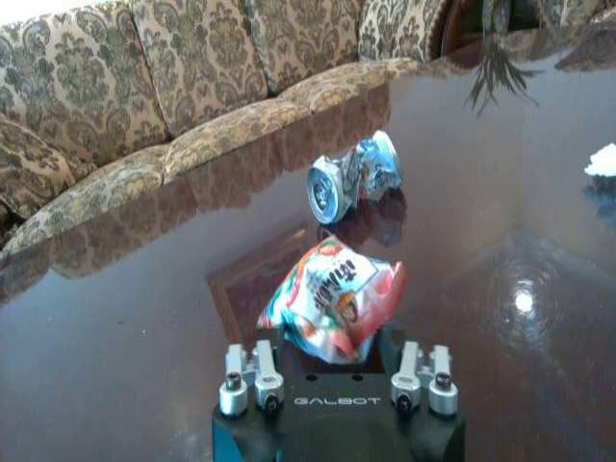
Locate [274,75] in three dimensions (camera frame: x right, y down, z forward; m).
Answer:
(-0.187, -0.615, 1.586)

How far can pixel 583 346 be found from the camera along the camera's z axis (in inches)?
8.06

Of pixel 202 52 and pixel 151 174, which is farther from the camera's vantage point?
pixel 202 52

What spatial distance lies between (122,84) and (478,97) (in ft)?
4.83

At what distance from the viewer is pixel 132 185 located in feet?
3.40

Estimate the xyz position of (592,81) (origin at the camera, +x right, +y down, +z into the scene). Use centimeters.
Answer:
(43.2, -18.0, 48.0)

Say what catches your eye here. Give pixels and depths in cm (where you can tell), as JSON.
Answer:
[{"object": "crushed can", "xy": [353, 175], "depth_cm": 37.8}, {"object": "crumpled wrapper", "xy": [333, 300]}]

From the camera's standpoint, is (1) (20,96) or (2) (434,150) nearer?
(2) (434,150)

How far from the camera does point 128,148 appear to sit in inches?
56.18

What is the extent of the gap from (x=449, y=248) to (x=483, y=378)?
0.380 ft

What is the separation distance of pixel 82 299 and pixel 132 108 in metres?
1.25

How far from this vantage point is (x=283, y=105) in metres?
1.23

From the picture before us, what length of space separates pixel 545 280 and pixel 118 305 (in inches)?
17.18

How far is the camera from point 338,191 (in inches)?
14.28

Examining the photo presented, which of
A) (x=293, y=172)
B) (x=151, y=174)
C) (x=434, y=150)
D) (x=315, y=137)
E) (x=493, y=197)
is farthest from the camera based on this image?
(x=151, y=174)

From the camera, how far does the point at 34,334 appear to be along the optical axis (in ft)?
1.23

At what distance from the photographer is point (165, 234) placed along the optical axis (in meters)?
0.49

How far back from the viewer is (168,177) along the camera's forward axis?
1025mm
